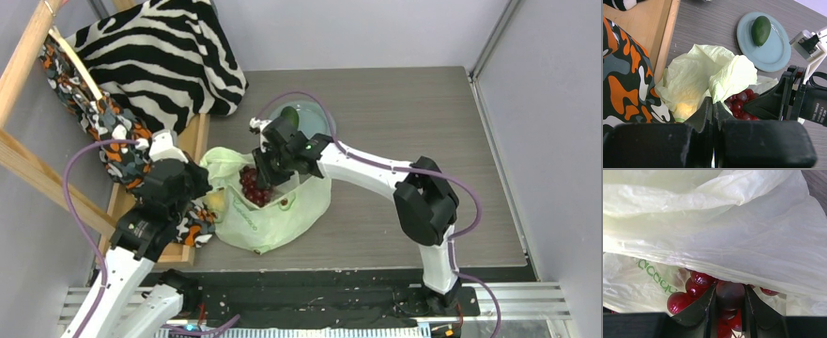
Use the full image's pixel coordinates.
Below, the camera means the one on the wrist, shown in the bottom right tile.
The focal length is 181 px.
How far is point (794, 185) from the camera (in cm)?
18.8
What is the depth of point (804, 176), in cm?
19.2
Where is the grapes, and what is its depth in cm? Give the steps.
Location: (680, 302)
Edges: (668, 309), (687, 294)
Apparent size = sqrt((687 - 668)^2 + (309 - 294)^2) = 24 px
Actual size ≈ 2.1 cm
Distance = focal length * actual size / apparent size = 181 * 2.1 / 24 = 15.8 cm
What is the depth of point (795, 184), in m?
0.19
